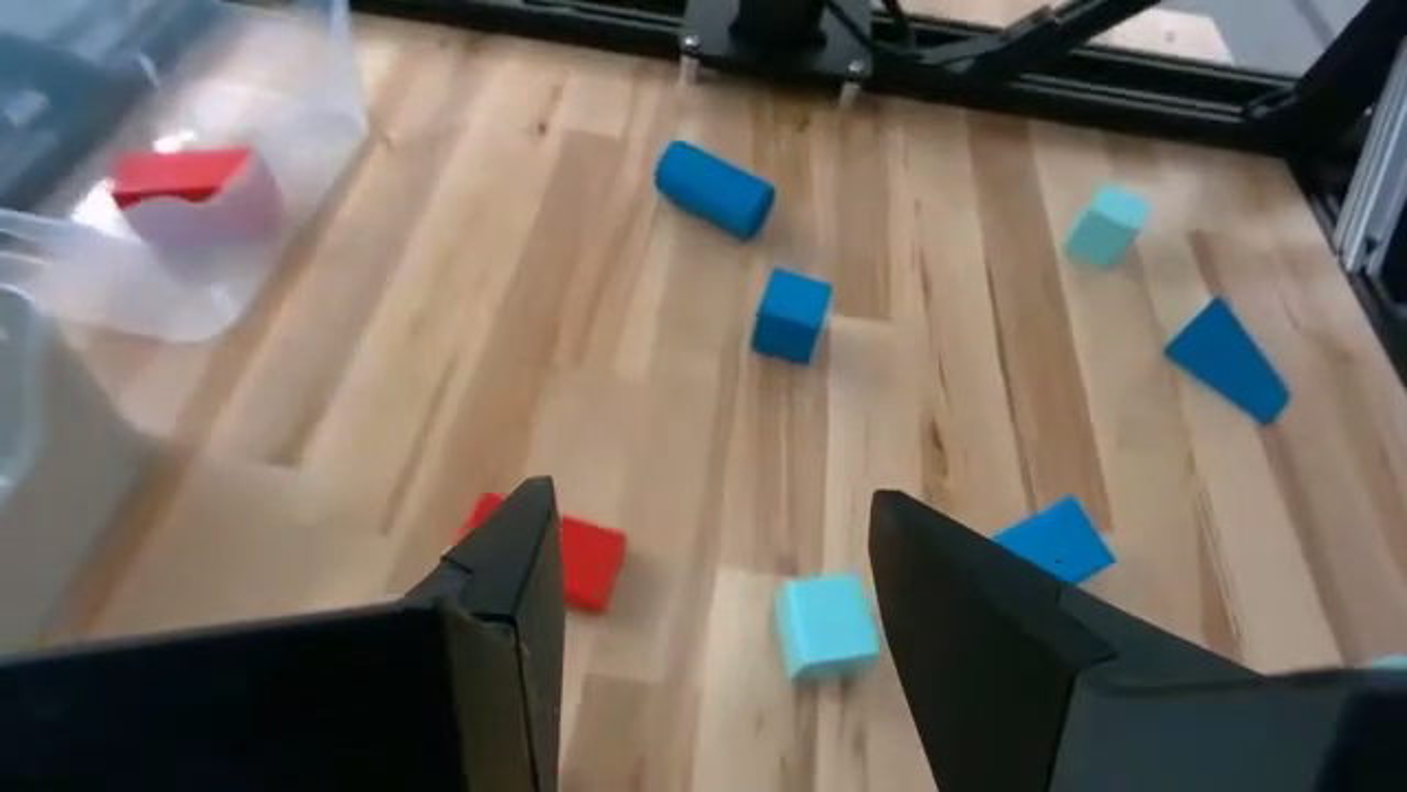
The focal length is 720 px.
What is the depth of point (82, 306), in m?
0.304
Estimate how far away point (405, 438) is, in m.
0.307
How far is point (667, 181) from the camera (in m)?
0.387
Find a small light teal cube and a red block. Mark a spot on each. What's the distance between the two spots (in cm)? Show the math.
Small light teal cube: pixel (827, 634), depth ≈ 25.0 cm
Red block: pixel (594, 546), depth ≈ 27.4 cm
Offset in the image plane ≈ 9.0 cm
Depth offset = 27.4 − 25.0 = 2.4 cm
Distance = √(offset in the image plane² + depth offset²) = √(9.0² + 2.4²) = 9.3 cm
